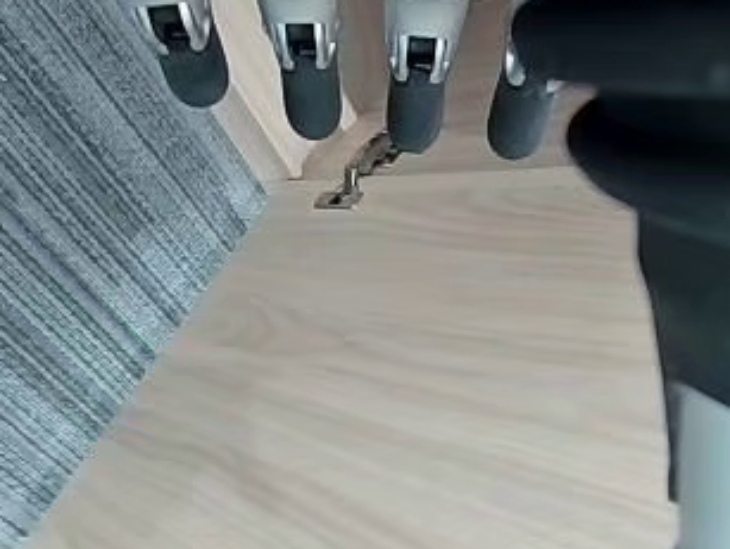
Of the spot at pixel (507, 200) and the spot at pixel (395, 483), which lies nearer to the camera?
spot at pixel (395, 483)

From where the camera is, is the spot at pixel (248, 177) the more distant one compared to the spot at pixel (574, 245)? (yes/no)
yes

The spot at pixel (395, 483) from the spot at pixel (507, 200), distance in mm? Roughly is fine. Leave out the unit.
220

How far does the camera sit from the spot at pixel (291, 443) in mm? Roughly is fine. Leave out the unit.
520

